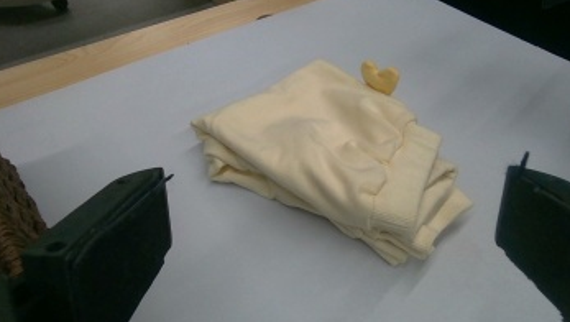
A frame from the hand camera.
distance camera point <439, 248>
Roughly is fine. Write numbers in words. twenty-seven centimetres
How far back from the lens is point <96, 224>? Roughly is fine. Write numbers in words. seven centimetres
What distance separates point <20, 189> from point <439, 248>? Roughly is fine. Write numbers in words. thirty centimetres
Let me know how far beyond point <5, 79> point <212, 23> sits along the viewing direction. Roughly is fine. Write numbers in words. eleven centimetres
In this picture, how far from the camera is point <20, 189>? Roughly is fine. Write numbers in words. twenty-four centimetres
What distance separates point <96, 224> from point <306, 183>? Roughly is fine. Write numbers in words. eighteen centimetres
